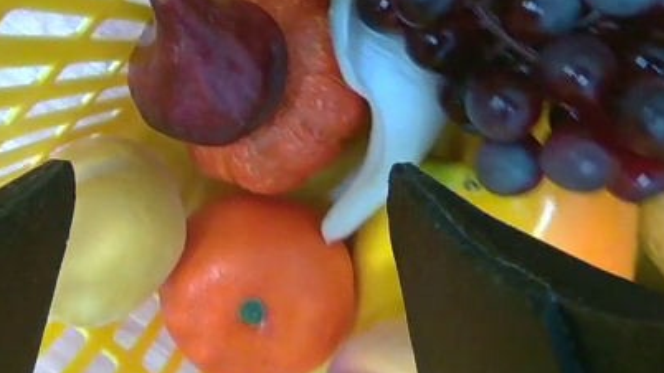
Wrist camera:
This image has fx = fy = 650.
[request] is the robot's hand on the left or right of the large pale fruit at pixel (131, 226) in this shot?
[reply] Right
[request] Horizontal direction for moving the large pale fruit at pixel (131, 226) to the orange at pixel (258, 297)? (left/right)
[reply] Right
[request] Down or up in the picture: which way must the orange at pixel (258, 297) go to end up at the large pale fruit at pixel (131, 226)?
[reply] Up
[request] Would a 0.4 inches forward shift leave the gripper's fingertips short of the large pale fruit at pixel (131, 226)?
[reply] Yes
